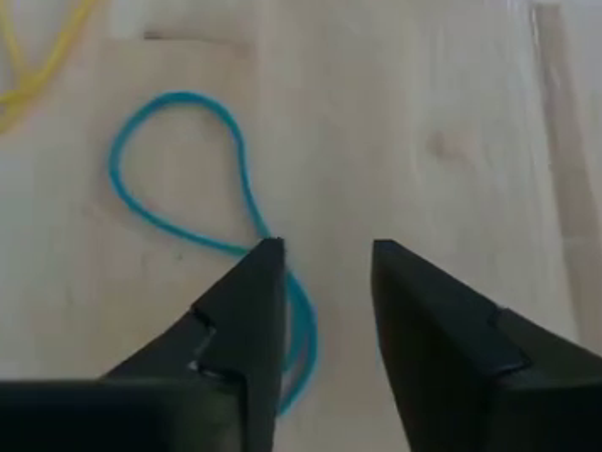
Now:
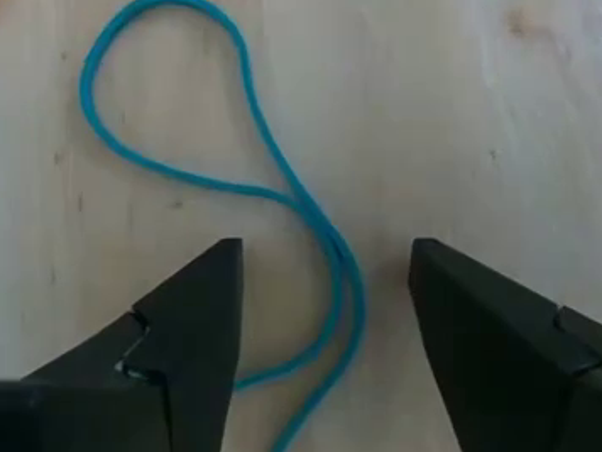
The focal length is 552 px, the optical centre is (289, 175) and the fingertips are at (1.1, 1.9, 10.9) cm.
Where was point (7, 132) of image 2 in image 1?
[43, 187]
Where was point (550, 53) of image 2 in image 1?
[460, 171]
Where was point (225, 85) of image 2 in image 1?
[224, 169]
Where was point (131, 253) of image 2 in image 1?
[141, 293]
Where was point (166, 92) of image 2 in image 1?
[178, 168]
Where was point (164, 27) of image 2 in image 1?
[181, 118]
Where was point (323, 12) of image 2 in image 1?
[303, 122]
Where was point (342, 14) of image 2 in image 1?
[316, 125]
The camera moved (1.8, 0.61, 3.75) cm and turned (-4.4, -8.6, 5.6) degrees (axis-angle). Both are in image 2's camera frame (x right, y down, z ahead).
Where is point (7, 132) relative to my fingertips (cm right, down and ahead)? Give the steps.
In image 1: (43, 187)
Lens distortion: small
With the camera's turn undone = (43, 187) rotated by (4.4, 8.6, -5.6) degrees = (137, 164)
Disparity in x = 137 - 7 = 130 px
Pixels from centre = 137 - 289 = -152 px
Depth = (focal length * move right - pixels from centre * move ahead) / disparity = (552 * 1.8 - (-152) * 3.75) / 130 = (993.6 - (-570)) / 130 = 1563.6 / 130 = 12.0 cm
Right of the camera = (x - centre x) * depth / focal length = (7 - 289) * 12.0 / 552 = -6.1 cm
Down from the camera = (y - centre y) * depth / focal length = (132 - 175) * 12.0 / 552 = -0.9 cm
Offset = (right, down, depth) - fingertips = (-6.1, -0.9, 12.0) - (1.1, 1.9, 10.9) = (-7.2, -2.8, 1.1) cm
Is that point where the fingertips would close? no
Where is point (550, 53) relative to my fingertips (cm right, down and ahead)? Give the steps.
In image 1: (460, 171)
Lens distortion: small
With the camera's turn undone = (460, 171) rotated by (4.4, 8.6, -5.6) degrees = (554, 105)
Disparity in y = 105 - 53 = 52 px
Pixels from centre = 105 - 175 = -70 px
Depth = (focal length * move down - pixels from centre * move ahead) / disparity = (552 * 0.61 - (-70) * 3.75) / 52 = (336.72 - (-262.5)) / 52 = 599.22 / 52 = 11.5 cm
Right of the camera = (x - centre x) * depth / focal length = (550 - 289) * 11.5 / 552 = 5.4 cm
Down from the camera = (y - centre y) * depth / focal length = (53 - 175) * 11.5 / 552 = -2.5 cm
Offset = (right, down, depth) - fingertips = (5.4, -2.5, 11.5) - (1.1, 1.9, 10.9) = (4.3, -4.4, 0.6) cm
Is that point where the fingertips would close? no
